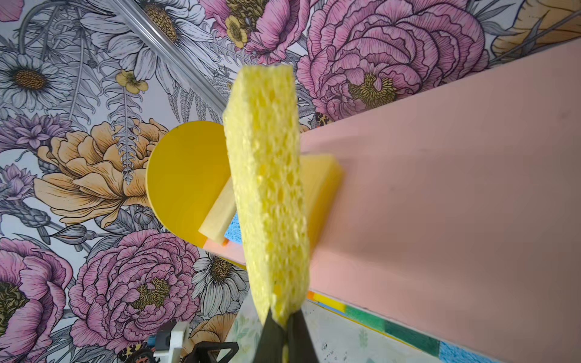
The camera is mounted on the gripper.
- Camera-to-spot at (426, 130) range? Tell me briefly.
- 177 millimetres.
- Which one is more distant from the lens: the spot at (438, 33) or the spot at (86, 93)? Tell me briefly.
- The spot at (86, 93) is farther.
- Estimate the distance between the camera and the spot at (262, 331). Tell me briefly.
- 72 millimetres from the camera.
- Tell me how far into the scene the spot at (205, 226) sits, measured from the camera. Tell me briefly.
- Approximately 324 millimetres.
- Estimate the depth separation of the spot at (47, 91) relative to the spot at (484, 30). Tell me briefly.
- I'd say 183 millimetres.
- How far would I have to move to get from the spot at (484, 30) to the spot at (86, 93) in a straight line? Tell me briefly.
- That's roughly 807 millimetres.
